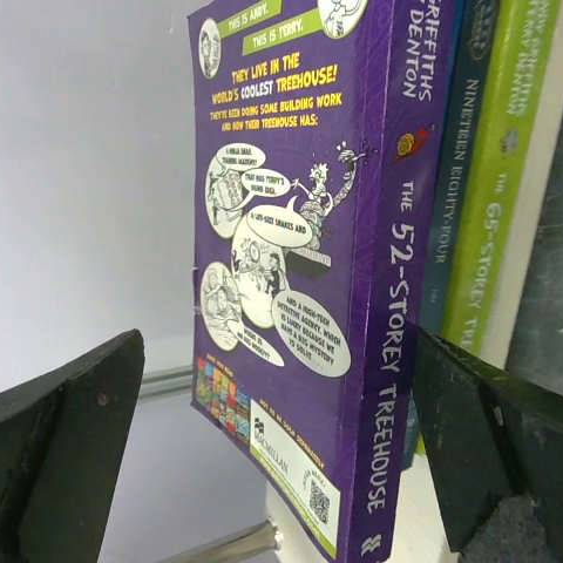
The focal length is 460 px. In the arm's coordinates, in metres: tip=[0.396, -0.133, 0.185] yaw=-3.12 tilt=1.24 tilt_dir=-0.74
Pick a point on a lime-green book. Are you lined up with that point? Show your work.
Lime-green book: at (526, 20)
Spot straight below the gripper: (462, 314)
Gap right in the image ≈ 0.017 m
Gap up in the image ≈ 0.105 m
Image right, in the arm's axes = (cos(yaw), sin(yaw)) = (cos(-3.12), sin(-3.12)) = (-1.000, -0.022)
Image up, in the arm's axes = (-sin(yaw), cos(yaw)) = (0.022, -1.000)
Move = gap right × image right + gap up × image up = 0.017 × (-1.000, -0.022) + 0.105 × (0.022, -1.000) = (-0.015, -0.105) m
New position = tip + move = (0.396, -0.133) + (-0.015, -0.105) = (0.381, -0.238) m
Distance to move = √((-0.015)² + (-0.105)²) = 0.106 m
Lined up (within 0.02 m)? 0.106 ≥ 0.02, so no
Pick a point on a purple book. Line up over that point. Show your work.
Purple book: at (319, 94)
Spot straight below the gripper: (462, 314)
Gap right in the image ≈ 0.005 m (as if seen from straight overhead; perspective puts the point's pixel left of the landing spot)
Gap up in the image ≈ 0.077 m
Image right, in the arm's axes = (cos(yaw), sin(yaw)) = (cos(-3.12), sin(-3.12)) = (-1.000, -0.022)
Image up, in the arm's axes = (-sin(yaw), cos(yaw)) = (0.022, -1.000)
Move = gap right × image right + gap up × image up = 0.005 × (-1.000, -0.022) + 0.077 × (0.022, -1.000) = (-0.003, -0.077) m
New position = tip + move = (0.396, -0.133) + (-0.003, -0.077) = (0.393, -0.210) m
Distance to move = √((-0.003)² + (-0.077)²) = 0.077 m
Lined up already (within 0.02 m)? 0.077 ≥ 0.02, so no
